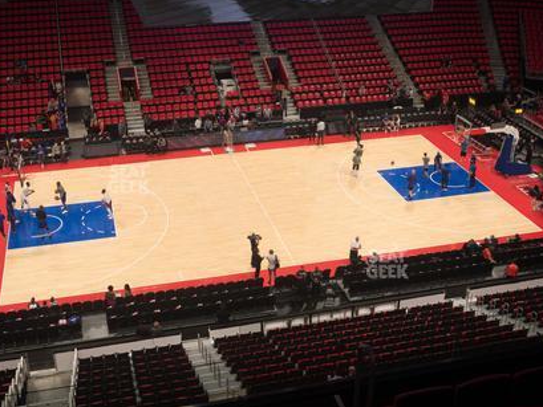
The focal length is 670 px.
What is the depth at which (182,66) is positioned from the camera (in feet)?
109

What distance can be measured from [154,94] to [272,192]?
10.1 metres

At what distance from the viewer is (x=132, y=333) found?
1689 cm

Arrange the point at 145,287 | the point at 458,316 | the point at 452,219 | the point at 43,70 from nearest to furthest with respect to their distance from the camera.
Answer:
the point at 458,316
the point at 145,287
the point at 452,219
the point at 43,70

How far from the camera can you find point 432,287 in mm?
18952

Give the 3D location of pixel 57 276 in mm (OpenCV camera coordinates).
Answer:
(-6287, 2148, 19613)

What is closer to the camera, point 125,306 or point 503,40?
point 125,306

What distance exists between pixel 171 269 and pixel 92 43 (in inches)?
700

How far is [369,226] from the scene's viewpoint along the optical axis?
73.4 ft

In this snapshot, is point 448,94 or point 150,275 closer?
point 150,275

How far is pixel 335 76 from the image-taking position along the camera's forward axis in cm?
3382

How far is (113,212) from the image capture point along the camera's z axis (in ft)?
76.0

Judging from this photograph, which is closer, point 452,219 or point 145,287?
point 145,287

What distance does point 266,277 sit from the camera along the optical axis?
64.5ft

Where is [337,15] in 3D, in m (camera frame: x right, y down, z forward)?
(2.12, -6.04, 21.53)

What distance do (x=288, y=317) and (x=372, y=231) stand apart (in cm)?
638

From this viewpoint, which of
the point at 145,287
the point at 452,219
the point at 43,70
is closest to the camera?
the point at 145,287

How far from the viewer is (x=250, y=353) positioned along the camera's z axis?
1379 centimetres

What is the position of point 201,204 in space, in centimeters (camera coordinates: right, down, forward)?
(-250, 5, 2376)

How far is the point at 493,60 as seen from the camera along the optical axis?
35.8m

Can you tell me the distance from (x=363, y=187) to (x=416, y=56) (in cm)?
1315

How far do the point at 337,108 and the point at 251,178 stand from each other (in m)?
8.20

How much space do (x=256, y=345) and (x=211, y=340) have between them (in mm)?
1894
